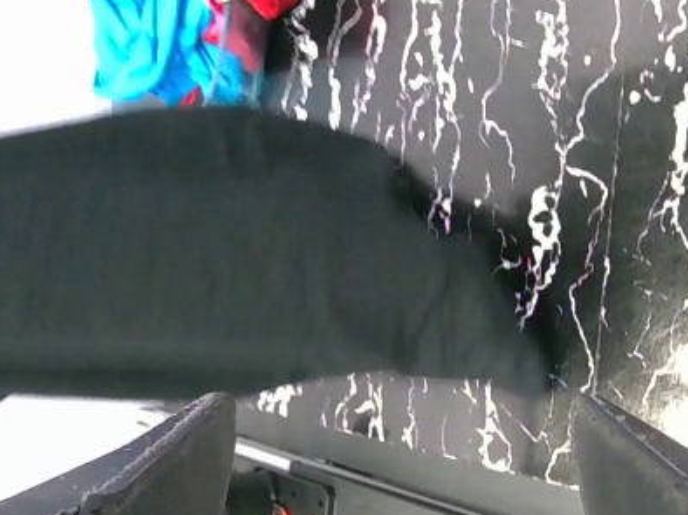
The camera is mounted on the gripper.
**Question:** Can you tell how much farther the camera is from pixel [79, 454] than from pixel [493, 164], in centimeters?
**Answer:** about 34.3 centimetres

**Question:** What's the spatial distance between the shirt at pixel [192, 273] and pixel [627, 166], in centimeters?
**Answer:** about 27.6 centimetres

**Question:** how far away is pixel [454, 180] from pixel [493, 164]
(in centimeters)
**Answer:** about 3.8 centimetres

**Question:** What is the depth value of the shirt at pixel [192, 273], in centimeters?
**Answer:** about 38.4 centimetres

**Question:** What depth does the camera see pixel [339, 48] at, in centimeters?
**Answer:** about 67.7 centimetres

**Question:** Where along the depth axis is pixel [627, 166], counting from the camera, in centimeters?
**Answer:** about 42.9 centimetres

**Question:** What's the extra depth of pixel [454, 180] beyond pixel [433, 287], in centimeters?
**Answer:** about 10.6 centimetres

